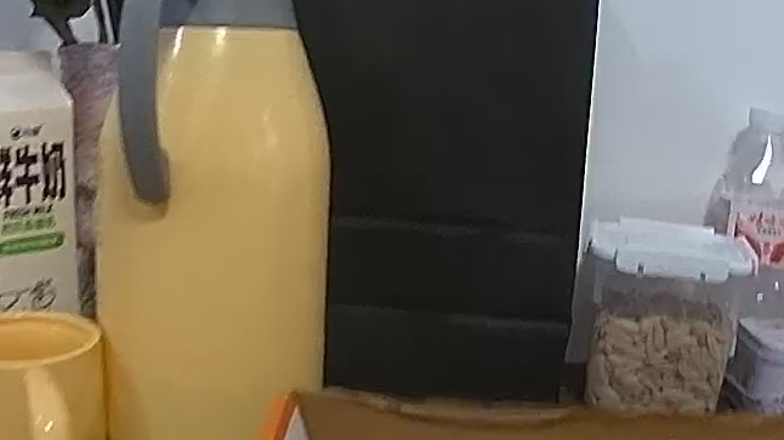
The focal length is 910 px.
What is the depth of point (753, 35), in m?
0.680
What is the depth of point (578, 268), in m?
0.636
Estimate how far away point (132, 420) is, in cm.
50.4
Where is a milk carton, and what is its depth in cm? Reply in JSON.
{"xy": [10, 193], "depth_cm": 54.4}
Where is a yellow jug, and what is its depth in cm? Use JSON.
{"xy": [211, 251], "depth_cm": 47.6}
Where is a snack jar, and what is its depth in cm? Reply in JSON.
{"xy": [660, 326], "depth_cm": 61.2}
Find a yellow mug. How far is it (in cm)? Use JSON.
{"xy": [27, 400], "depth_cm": 42.6}
